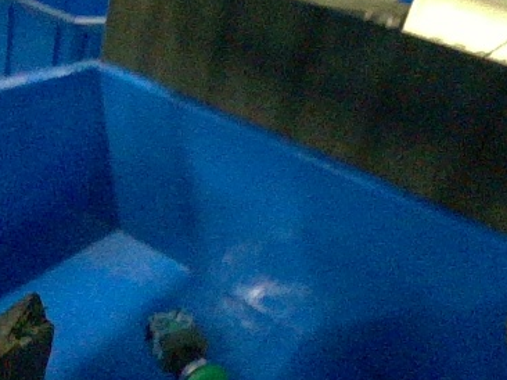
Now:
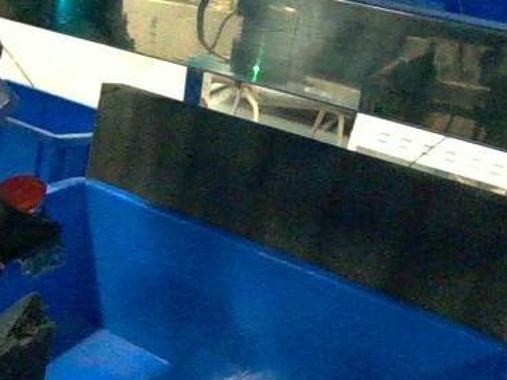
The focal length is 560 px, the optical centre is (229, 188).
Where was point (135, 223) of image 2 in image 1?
[153, 115]
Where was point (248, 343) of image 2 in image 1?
[277, 253]
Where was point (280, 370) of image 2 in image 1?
[312, 284]
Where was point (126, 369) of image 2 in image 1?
[141, 275]
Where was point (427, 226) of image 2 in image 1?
[501, 127]
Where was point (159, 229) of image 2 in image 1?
[181, 122]
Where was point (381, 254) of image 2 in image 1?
[440, 159]
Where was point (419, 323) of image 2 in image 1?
[478, 242]
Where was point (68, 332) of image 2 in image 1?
[82, 232]
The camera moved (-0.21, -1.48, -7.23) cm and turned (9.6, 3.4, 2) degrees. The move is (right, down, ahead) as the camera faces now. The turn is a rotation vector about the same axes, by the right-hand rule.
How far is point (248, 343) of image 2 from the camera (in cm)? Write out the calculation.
In image 1: (277, 253)
Lens distortion: small
With the camera's turn undone = (277, 253) rotated by (-9.6, -3.4, -2) degrees = (249, 349)
Shift in y = 349 - 343 = 6 px, too small to triangulate
Depth ≈ 55.2 cm
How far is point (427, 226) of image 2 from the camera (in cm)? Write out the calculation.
In image 1: (501, 127)
Lens distortion: small
With the camera's turn undone = (501, 127) rotated by (-9.6, -3.4, -2) degrees = (459, 213)
Shift in x = 459 - 427 = 32 px
Pixels from centre = 459 - 229 = 230 px
Depth = (focal length × move right - pixels from centre × move ahead) / shift = (560 × (-0.21) - 230 × (-7.23)) / 32 = (-117.6 - (-1662.9)) / 32 = 1545.3 / 32 = 48.3 cm
